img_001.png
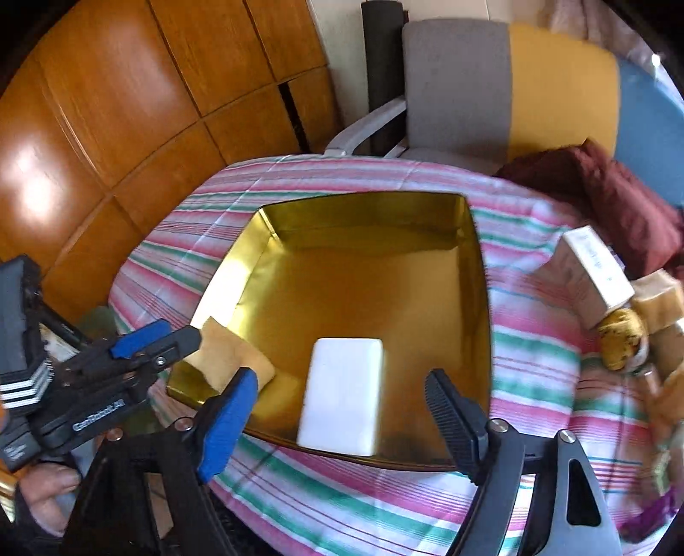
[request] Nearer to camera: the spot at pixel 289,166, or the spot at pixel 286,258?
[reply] Between the spot at pixel 289,166 and the spot at pixel 286,258, the lens is nearest to the spot at pixel 286,258.
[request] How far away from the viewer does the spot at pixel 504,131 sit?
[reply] Measured from the camera, the spot at pixel 504,131 is 59.8 centimetres away.
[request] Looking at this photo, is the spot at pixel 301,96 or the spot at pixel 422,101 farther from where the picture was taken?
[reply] Seen from the camera, of the spot at pixel 301,96 and the spot at pixel 422,101 the further one is the spot at pixel 301,96.
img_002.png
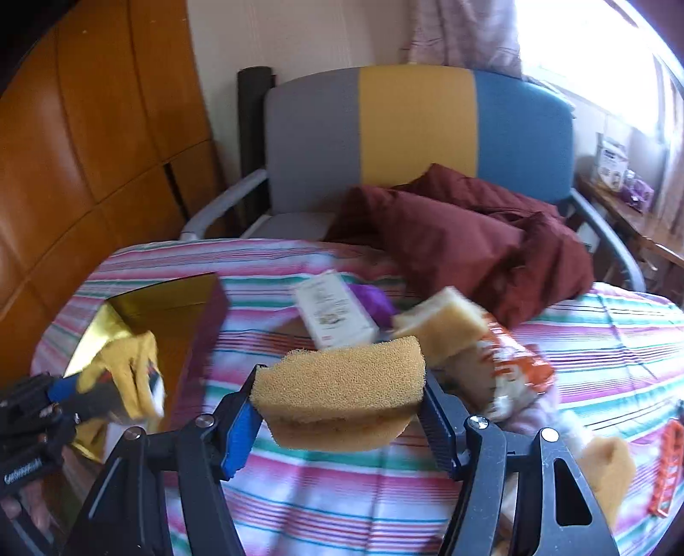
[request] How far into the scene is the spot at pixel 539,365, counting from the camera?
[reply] The photo places the spot at pixel 539,365 at a depth of 17.4 centimetres.
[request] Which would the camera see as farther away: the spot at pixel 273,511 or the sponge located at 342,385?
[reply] Depth comparison of the spot at pixel 273,511 and the sponge located at 342,385: the farther is the spot at pixel 273,511.
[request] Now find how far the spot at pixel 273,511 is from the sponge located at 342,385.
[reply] As the crow flies, the sponge located at 342,385 to the spot at pixel 273,511 is 17.7 centimetres.
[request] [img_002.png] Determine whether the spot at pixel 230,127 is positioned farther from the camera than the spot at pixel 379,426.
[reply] yes
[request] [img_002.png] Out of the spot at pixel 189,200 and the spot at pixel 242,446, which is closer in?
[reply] From the camera's viewpoint, the closer of the spot at pixel 189,200 and the spot at pixel 242,446 is the spot at pixel 242,446.
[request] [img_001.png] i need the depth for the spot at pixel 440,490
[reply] Relative to the camera, the spot at pixel 440,490 sits at a depth of 15.3 centimetres.
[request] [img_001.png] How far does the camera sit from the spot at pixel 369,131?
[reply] Seen from the camera, the spot at pixel 369,131 lies at a depth of 63.6 centimetres.
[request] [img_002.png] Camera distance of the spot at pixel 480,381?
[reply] The z-distance from the camera to the spot at pixel 480,381 is 18.7 centimetres.
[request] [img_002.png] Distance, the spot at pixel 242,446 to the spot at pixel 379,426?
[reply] The straight-line distance between the spot at pixel 242,446 and the spot at pixel 379,426 is 5.4 centimetres.
